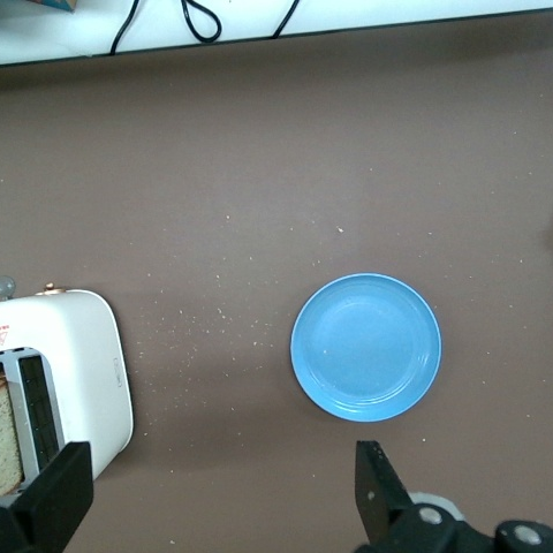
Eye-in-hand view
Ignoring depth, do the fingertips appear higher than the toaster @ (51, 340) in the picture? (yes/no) no
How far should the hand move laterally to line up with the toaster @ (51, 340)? 20.0 centimeters to the left
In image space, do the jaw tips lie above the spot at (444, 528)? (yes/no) yes
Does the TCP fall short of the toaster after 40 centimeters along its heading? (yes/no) no
